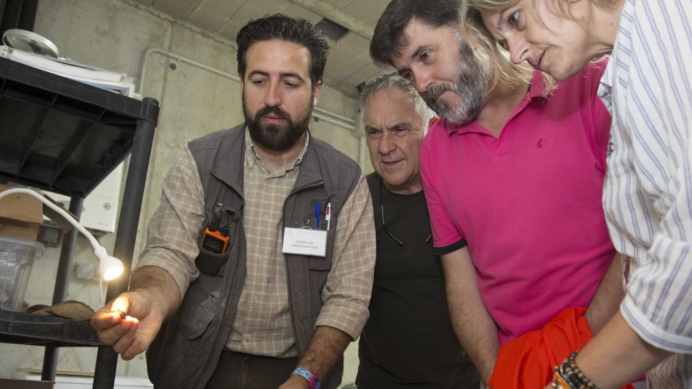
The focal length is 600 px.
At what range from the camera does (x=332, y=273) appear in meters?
1.87

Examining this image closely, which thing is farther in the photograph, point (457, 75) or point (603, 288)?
point (457, 75)

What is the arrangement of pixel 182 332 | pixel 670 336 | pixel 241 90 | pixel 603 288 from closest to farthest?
pixel 670 336 < pixel 603 288 < pixel 182 332 < pixel 241 90

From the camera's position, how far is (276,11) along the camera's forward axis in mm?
4359

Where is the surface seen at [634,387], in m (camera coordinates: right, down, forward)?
(0.59, 0.40, 1.20)

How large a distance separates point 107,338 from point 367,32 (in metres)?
3.73

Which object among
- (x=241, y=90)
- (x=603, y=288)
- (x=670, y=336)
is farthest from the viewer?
(x=241, y=90)

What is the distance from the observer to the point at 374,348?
7.08ft

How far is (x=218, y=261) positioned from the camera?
1.73 metres

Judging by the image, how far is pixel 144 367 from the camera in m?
4.04

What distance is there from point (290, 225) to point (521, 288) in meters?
0.73

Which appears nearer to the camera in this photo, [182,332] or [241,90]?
[182,332]

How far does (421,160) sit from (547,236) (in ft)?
1.72

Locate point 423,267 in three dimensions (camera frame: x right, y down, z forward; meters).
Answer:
(0.27, 0.26, 2.10)

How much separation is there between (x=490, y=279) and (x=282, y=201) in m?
0.70

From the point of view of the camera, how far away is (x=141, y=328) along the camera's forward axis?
54.7 inches

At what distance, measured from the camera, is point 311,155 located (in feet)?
6.60

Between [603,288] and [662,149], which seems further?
[603,288]

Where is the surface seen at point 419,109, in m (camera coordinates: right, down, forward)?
(0.29, -0.33, 2.31)

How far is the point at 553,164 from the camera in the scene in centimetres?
140

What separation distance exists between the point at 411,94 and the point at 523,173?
0.94m

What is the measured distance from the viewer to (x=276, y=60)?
6.54 feet

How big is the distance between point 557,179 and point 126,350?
3.42 feet
